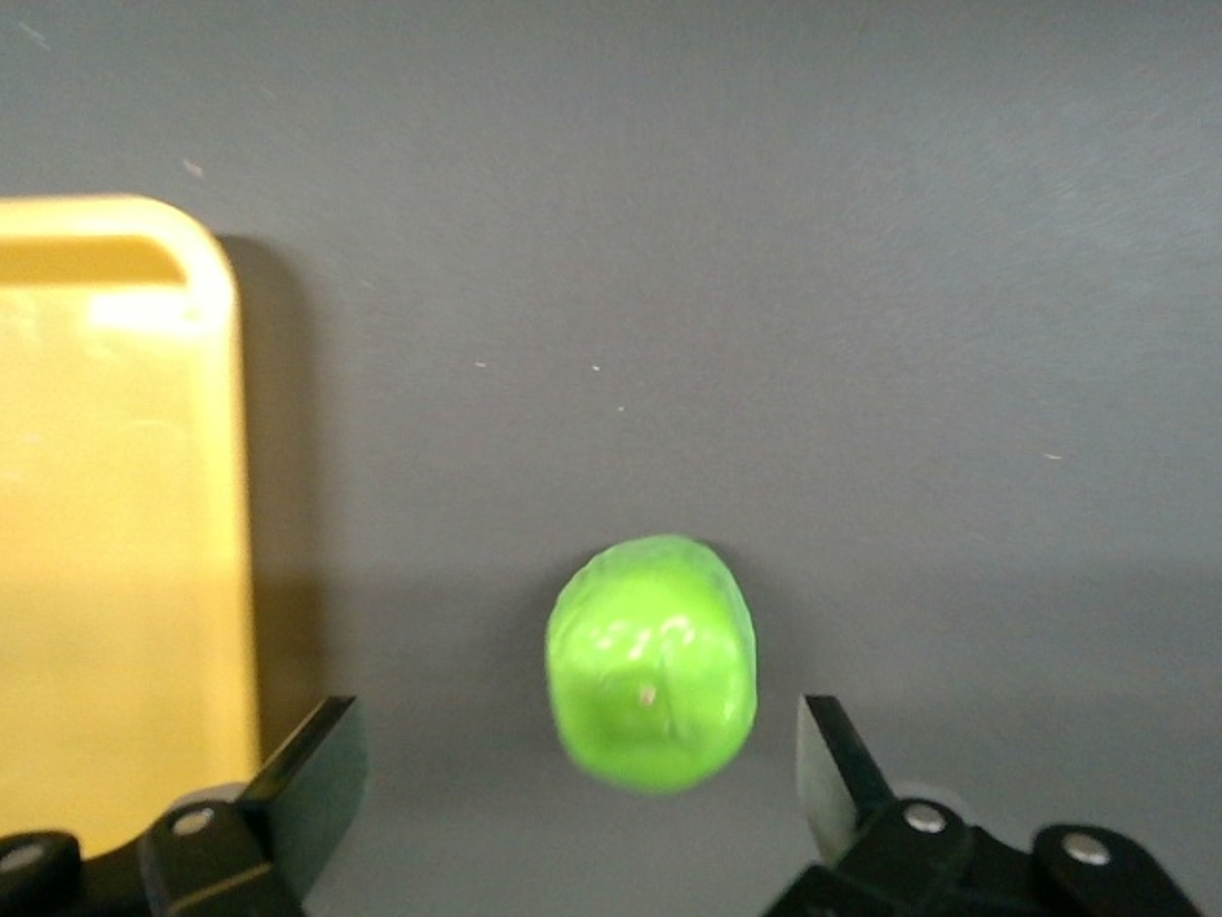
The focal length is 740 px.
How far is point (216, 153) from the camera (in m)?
0.274
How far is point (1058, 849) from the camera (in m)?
0.095
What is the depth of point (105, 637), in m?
0.286
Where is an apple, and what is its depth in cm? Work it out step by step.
Location: (650, 660)
Endpoints: (547, 663), (757, 663)
Apparent size = 757 - 547 = 210 px
True size ≈ 6.1 cm
Distance from the camera = focal length · true size / apparent size = 740 · 6.1 / 210 = 21.5 cm
